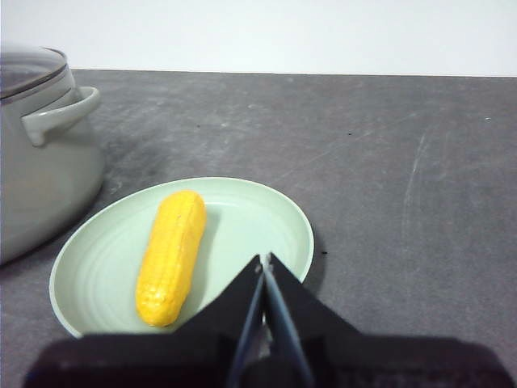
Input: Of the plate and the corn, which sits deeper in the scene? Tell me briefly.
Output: The plate, I'd say.
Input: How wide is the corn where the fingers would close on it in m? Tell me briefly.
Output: About 0.036 m.
